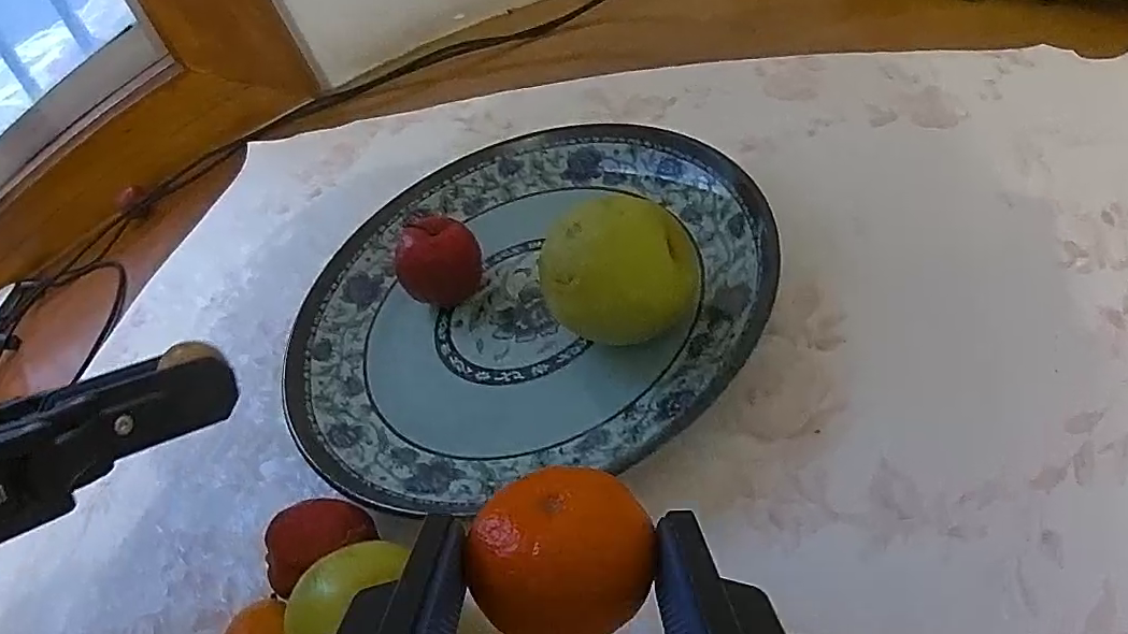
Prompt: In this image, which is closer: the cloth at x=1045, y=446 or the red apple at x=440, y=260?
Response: cloth

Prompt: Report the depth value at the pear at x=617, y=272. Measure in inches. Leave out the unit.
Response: 7.0

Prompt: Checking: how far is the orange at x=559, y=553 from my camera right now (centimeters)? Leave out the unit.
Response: 10.7

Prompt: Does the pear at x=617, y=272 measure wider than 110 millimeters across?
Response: nope

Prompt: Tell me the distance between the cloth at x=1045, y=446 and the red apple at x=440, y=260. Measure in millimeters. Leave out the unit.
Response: 198

